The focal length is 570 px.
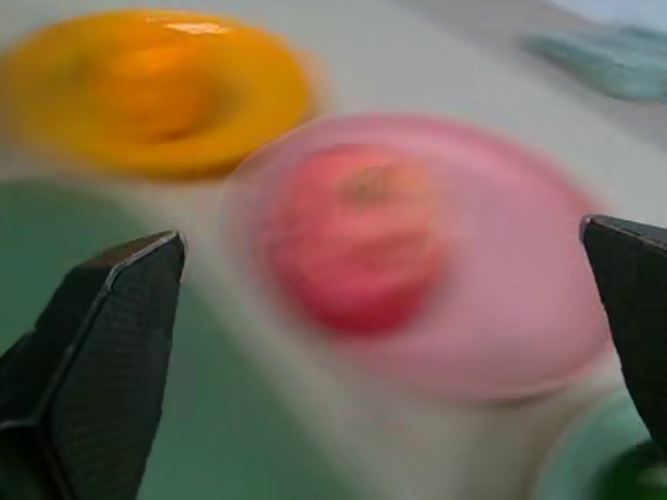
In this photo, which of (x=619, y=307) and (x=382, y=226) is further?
(x=382, y=226)

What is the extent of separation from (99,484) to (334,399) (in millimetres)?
170

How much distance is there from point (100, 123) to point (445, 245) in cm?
20.9

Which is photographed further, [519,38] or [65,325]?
[519,38]

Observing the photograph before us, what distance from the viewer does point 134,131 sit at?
0.323 meters

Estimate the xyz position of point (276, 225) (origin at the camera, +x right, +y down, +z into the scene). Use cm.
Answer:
(-2.9, -1.3, 28.9)

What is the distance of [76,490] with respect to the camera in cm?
6.3

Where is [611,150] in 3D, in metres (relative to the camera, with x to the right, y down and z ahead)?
(0.197, -0.071, 0.403)

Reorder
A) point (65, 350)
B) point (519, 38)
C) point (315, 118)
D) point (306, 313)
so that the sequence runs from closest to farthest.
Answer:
point (65, 350) → point (306, 313) → point (315, 118) → point (519, 38)

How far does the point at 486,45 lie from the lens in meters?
0.509

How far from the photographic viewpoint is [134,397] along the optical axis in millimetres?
78

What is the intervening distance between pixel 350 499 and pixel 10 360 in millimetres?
163

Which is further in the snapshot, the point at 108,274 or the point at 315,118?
the point at 315,118

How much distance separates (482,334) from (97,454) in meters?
0.211

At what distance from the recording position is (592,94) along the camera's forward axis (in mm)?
462

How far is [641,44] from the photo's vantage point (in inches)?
20.09

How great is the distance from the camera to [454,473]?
214 mm

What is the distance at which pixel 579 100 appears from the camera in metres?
0.453

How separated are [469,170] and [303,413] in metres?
0.189

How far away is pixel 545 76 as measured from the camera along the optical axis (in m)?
0.477

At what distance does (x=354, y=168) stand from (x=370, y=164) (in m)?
0.011

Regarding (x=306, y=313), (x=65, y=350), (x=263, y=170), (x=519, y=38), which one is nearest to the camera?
(x=65, y=350)

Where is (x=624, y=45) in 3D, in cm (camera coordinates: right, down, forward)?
(26.1, -18.4, 50.3)
